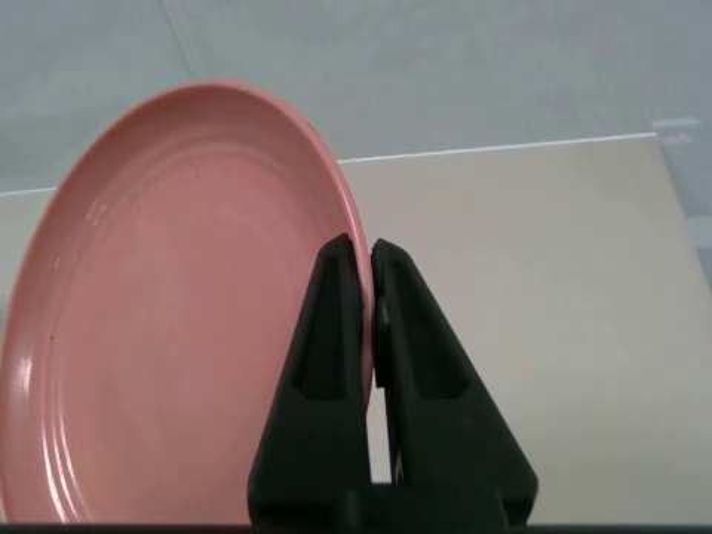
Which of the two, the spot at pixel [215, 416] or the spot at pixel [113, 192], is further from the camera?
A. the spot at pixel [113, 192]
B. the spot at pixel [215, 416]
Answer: A.
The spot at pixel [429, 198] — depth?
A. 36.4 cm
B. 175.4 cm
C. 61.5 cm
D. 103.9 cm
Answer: C.
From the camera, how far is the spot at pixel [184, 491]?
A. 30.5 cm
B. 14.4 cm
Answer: B.
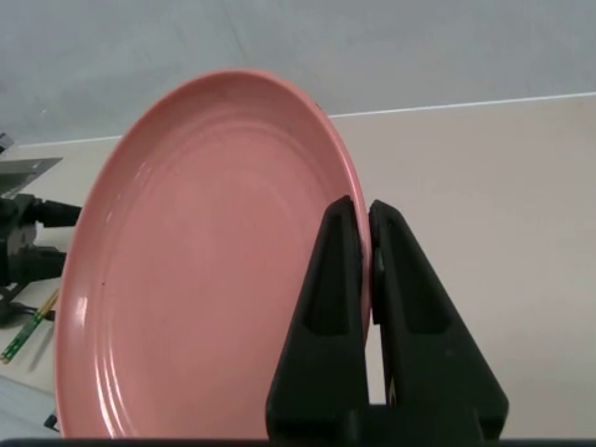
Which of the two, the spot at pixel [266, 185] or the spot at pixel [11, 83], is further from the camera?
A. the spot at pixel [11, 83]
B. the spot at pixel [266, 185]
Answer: A.
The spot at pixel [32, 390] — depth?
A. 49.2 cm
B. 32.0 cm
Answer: A.
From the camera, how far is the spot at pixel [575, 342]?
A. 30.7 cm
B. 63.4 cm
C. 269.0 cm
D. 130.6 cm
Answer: A.
